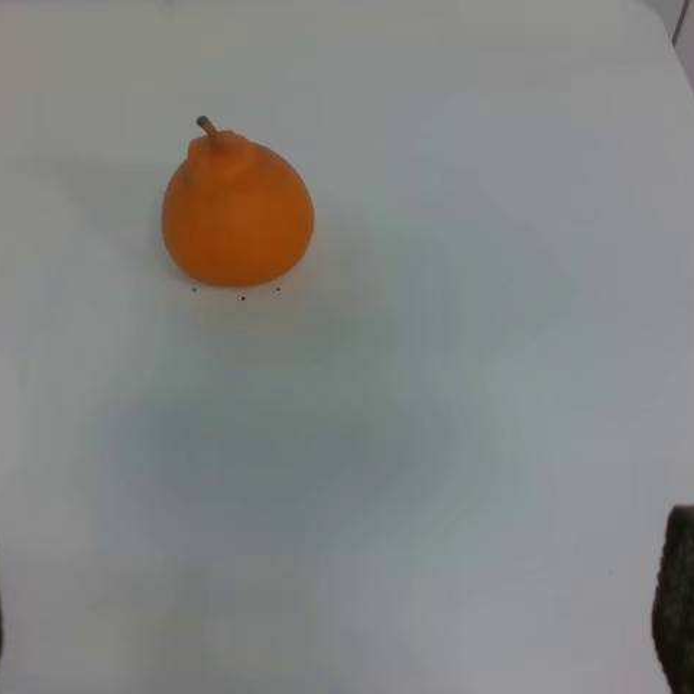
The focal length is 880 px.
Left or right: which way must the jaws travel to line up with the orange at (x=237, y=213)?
left
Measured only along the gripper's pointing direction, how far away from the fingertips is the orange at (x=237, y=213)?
348 millimeters
